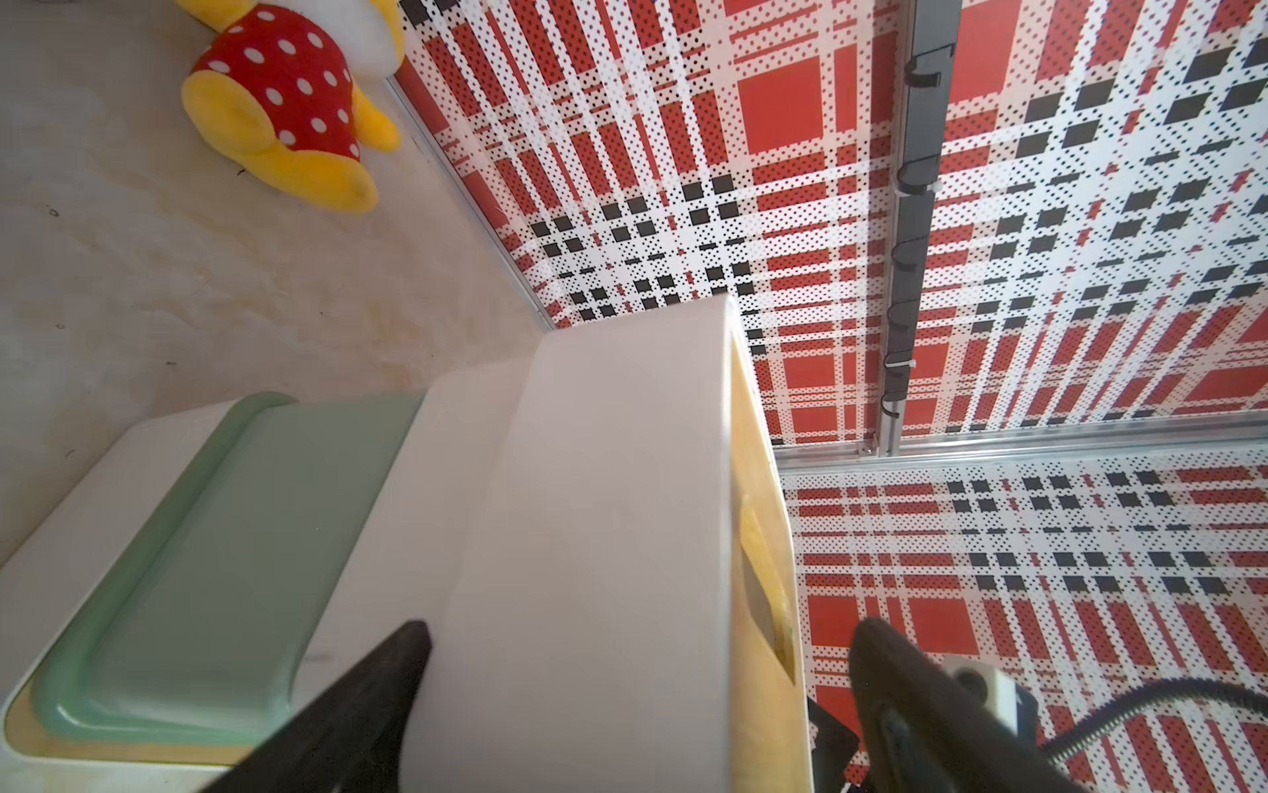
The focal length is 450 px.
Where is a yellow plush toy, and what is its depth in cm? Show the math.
Location: (279, 108)
Edge pixels: (184, 106), (374, 106)
Size in pixels = 374 - 184 = 190 px
Physical size ~ 11.3 cm
Distance = focal length * physical size / size in pixels = 450 * 11.3 / 190 = 26.8 cm
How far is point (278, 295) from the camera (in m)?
0.307
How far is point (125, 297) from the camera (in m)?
0.236
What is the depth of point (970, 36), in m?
0.354
